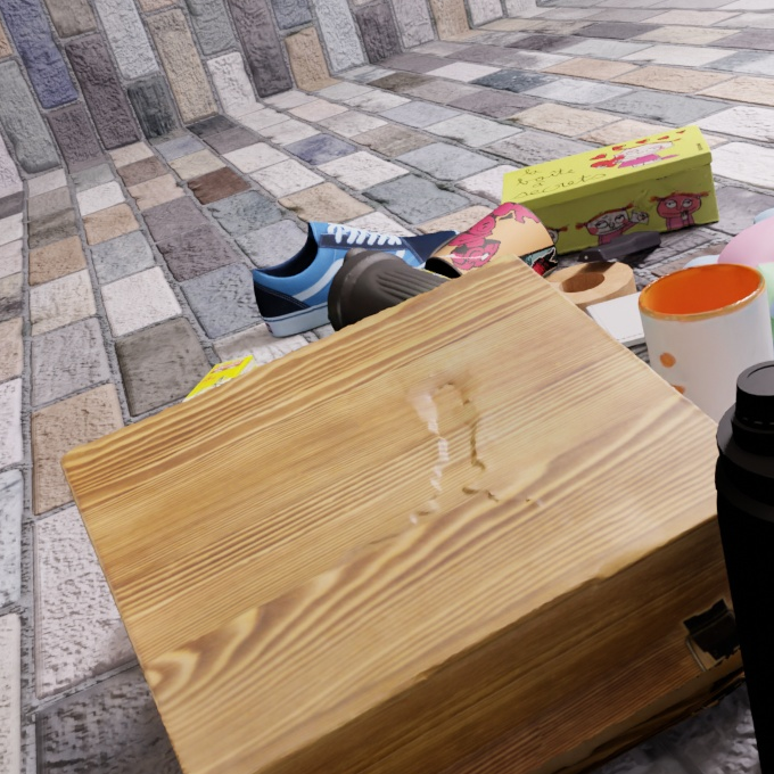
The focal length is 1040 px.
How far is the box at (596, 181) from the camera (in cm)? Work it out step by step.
Edges: (503, 202), (712, 158)
Actual span across the line of sight ≈ 22.9 cm
Apparent span = √((712 − 503)² + (202 − 158)²) = 214 px
Depth = focal length × actual span / apparent span = 1040 × 22.9 / 214 = 111.3 cm
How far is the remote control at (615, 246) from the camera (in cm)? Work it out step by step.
Edges: (580, 261), (660, 234)
Actual span across the line of sight ≈ 8.2 cm
Apparent span = √((660 − 580)² + (261 − 234)²) = 84 px
Depth = focal length × actual span / apparent span = 1040 × 8.2 / 84 = 101.5 cm
